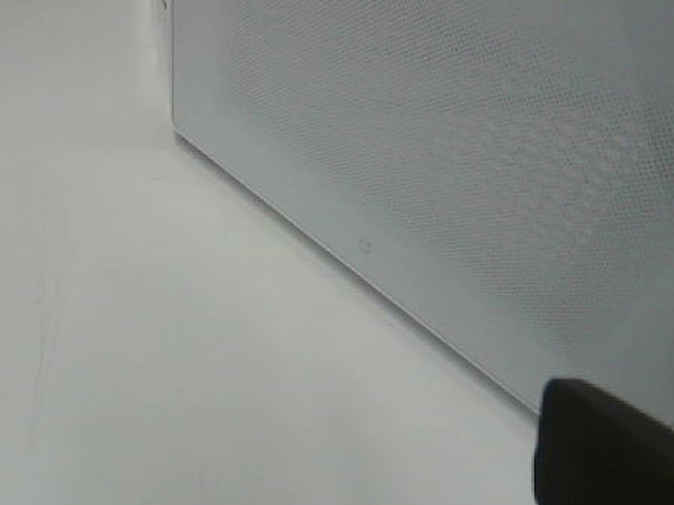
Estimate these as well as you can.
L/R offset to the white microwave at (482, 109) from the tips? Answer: 10.9 cm to the right.
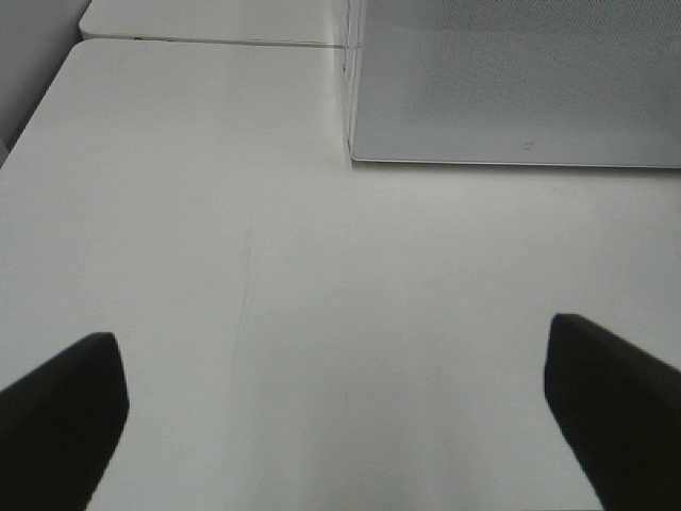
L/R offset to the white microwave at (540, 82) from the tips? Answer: 18.0 cm to the right.
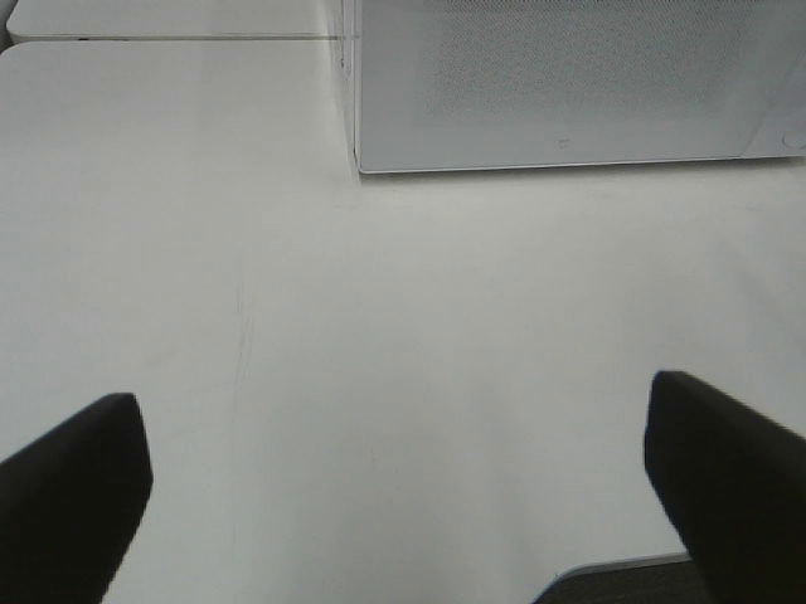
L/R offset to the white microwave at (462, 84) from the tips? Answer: 5.2 cm to the right.
